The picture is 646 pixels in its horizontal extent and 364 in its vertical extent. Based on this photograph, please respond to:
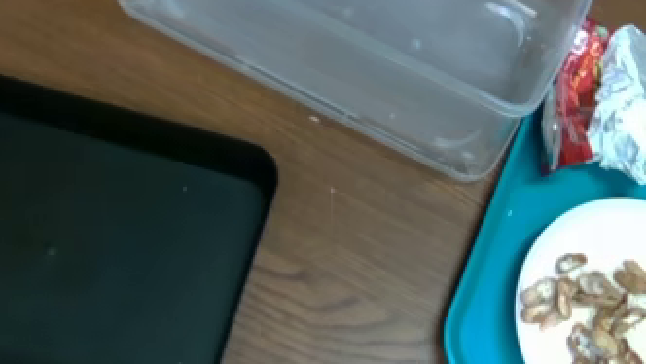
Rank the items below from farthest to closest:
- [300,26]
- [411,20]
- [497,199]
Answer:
[411,20] > [497,199] > [300,26]

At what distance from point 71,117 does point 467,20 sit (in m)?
0.312

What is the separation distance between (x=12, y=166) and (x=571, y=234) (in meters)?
0.389

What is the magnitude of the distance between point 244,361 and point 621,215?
0.287m

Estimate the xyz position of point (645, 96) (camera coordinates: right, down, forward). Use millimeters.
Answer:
(246, -66, 466)

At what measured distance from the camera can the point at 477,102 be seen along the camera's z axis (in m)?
0.380

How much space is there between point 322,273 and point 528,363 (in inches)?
5.95

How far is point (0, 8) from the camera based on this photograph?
0.499 m

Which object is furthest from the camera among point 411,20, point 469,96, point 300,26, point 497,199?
point 411,20

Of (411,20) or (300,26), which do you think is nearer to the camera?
(300,26)

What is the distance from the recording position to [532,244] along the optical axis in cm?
45.0

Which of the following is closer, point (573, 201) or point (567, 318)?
point (567, 318)

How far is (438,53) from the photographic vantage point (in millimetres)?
510

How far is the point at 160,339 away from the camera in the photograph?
406 mm

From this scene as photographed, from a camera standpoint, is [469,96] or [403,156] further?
[403,156]

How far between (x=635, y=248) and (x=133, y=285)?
0.353 metres

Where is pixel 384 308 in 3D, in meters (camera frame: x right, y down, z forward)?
(0.042, 0.086, 0.423)

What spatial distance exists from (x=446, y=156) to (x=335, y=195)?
0.283ft

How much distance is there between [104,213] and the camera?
438 millimetres

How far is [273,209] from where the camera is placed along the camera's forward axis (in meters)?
0.448

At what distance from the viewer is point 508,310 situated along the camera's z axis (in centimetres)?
42.8

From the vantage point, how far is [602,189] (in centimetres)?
47.2

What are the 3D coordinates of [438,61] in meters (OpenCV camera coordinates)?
(0.094, -0.096, 0.507)
